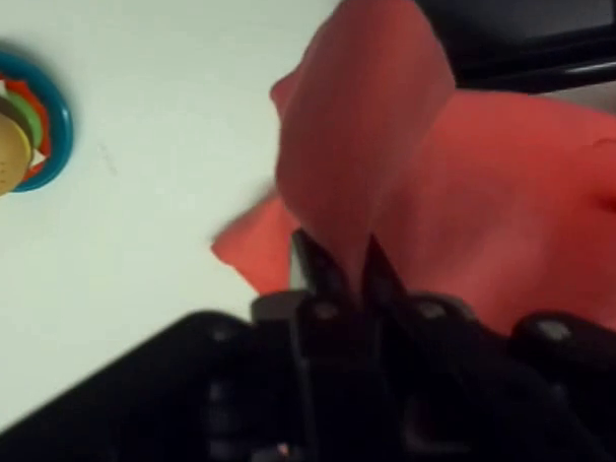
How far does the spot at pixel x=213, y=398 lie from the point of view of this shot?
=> From the lens, the spot at pixel x=213, y=398 is about 115 mm away.
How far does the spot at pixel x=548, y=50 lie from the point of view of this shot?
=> From the lens, the spot at pixel x=548, y=50 is about 441 mm away.
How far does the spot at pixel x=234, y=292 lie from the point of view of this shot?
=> From the lens, the spot at pixel x=234, y=292 is about 528 mm away.
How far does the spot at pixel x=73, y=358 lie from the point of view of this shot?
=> From the lens, the spot at pixel x=73, y=358 is about 560 mm away.
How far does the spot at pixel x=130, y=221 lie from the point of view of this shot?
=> From the lens, the spot at pixel x=130, y=221 is about 508 mm away.
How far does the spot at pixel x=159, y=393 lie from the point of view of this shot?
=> From the lens, the spot at pixel x=159, y=393 is about 104 mm away.
